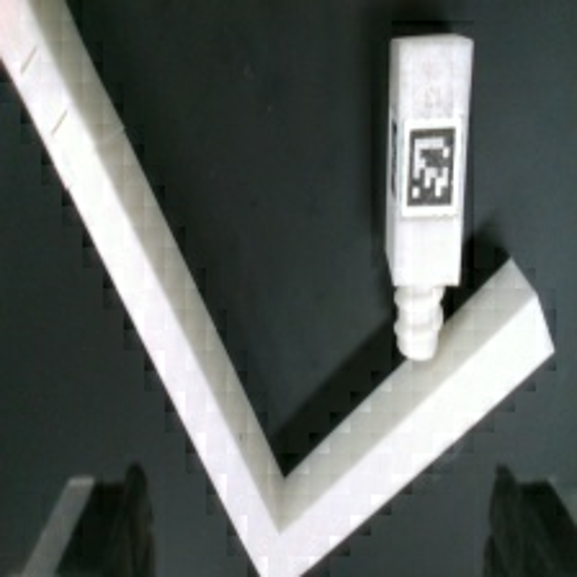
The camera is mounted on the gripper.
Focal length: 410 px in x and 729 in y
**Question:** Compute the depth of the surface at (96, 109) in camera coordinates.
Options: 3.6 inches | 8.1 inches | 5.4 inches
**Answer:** 8.1 inches

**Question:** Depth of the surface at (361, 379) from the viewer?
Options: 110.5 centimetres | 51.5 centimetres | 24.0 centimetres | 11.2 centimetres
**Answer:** 24.0 centimetres

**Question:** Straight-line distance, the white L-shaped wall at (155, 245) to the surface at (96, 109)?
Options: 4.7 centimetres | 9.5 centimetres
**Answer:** 4.7 centimetres

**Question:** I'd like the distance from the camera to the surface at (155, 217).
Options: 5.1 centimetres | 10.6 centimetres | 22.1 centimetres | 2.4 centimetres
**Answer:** 22.1 centimetres

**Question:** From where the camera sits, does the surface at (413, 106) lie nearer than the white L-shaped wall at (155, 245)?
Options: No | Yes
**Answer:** Yes

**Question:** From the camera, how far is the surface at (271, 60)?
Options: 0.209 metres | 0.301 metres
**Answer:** 0.209 metres

